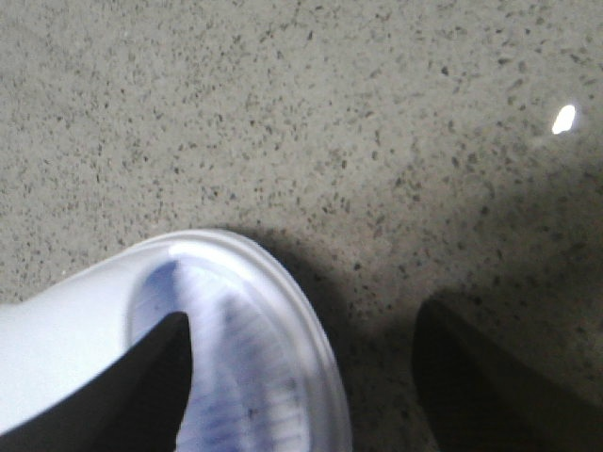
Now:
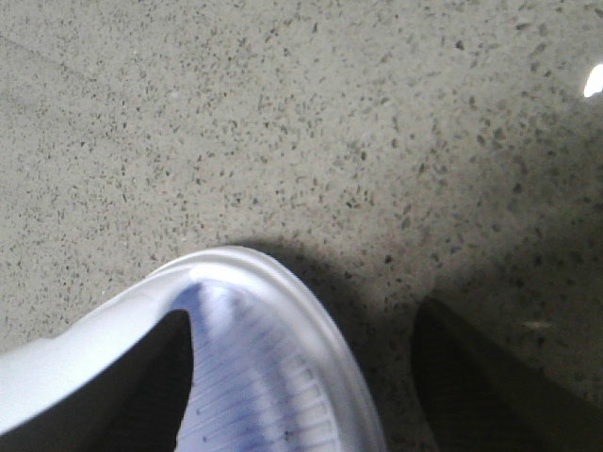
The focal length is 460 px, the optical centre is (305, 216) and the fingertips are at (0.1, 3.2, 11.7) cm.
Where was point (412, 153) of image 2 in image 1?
[390, 167]
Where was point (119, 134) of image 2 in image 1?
[99, 113]
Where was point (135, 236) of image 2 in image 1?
[104, 219]
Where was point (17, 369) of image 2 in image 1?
out of view
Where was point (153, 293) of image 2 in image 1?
[130, 265]
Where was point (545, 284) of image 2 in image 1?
[501, 304]
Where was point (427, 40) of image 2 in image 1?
[415, 61]
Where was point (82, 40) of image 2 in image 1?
[72, 14]
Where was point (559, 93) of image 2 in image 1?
[530, 127]
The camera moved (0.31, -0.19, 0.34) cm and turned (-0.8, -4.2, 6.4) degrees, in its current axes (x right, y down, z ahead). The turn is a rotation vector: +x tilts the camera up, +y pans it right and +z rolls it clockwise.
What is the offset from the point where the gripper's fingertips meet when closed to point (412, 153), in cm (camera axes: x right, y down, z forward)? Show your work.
Same point in image 1: (390, 167)
Lens distortion: small
With the camera's turn undone = (390, 167) rotated by (0.8, 4.2, -6.4) degrees = (419, 148)
Disparity in x = 419 − 412 = 7 px, too small to triangulate
Estimated depth ≈ 14.0 cm
Right of the camera = (x − centre x) × depth / focal length = (412 − 305) × 14.0 / 460 = 3.3 cm
Down from the camera = (y − centre y) × depth / focal length = (153 − 216) × 14.0 / 460 = -1.9 cm
Offset = (right, down, depth) − fingertips = (3.3, -1.9, 14.0) − (0.1, 3.2, 11.7) = (3.2, -5.1, 2.3) cm
Between the fingers? no
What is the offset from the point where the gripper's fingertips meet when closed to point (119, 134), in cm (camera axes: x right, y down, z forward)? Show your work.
Same point in image 1: (99, 113)
Lens distortion: small
With the camera's turn undone = (99, 113) rotated by (0.8, 4.2, -6.4) degrees = (128, 131)
Disparity in x = 128 − 119 = 9 px, too small to triangulate
Estimated depth ≈ 21.7 cm
Right of the camera = (x − centre x) × depth / focal length = (119 − 305) × 21.7 / 460 = -8.8 cm
Down from the camera = (y − centre y) × depth / focal length = (134 − 216) × 21.7 / 460 = -3.9 cm
Offset = (right, down, depth) − fingertips = (-8.8, -3.9, 21.7) − (0.1, 3.2, 11.7) = (-8.9, -7.1, 10.0) cm
Between the fingers? no
